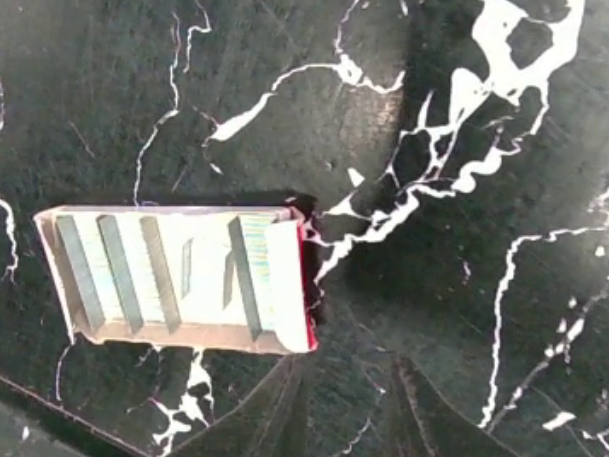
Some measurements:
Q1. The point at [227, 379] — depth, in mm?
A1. Depth: 204 mm.

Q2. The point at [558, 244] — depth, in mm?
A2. Depth: 159 mm.

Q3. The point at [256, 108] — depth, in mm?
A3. Depth: 168 mm.

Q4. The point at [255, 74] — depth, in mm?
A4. Depth: 164 mm.

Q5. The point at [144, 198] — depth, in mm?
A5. Depth: 187 mm.

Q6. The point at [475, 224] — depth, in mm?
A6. Depth: 163 mm.

